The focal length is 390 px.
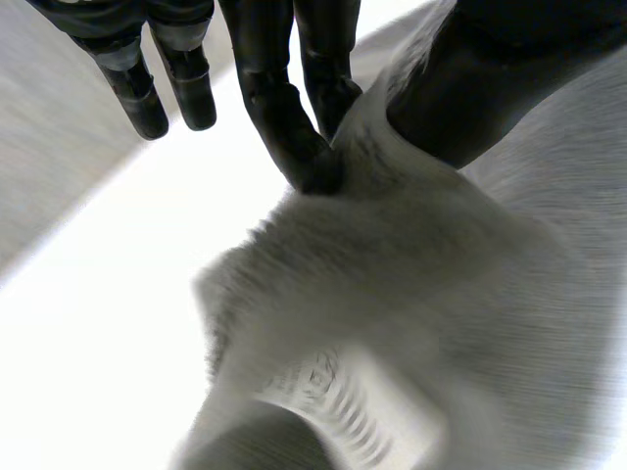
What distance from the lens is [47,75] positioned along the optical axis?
55.0 centimetres

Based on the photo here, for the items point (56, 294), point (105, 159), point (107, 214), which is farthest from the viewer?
point (105, 159)

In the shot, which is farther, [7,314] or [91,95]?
[91,95]

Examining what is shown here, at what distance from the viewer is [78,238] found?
50.6cm

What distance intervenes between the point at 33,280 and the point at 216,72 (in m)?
0.47

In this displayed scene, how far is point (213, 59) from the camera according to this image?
718 millimetres

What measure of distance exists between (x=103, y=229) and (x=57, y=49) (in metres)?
0.29

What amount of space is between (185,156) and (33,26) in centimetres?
28.0

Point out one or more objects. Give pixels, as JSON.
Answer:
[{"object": "white label", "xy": [358, 405]}]

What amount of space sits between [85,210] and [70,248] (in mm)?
98

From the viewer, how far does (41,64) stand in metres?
0.54

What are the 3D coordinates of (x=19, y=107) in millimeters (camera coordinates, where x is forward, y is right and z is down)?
(535, -415, -184)

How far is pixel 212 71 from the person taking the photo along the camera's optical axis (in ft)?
2.37

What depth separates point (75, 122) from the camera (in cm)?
58.7

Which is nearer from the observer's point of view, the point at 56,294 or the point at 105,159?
the point at 56,294

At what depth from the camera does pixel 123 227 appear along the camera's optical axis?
18.12 inches

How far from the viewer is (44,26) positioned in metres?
0.54

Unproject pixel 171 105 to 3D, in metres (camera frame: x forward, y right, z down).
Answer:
(0.680, -0.253, -0.237)
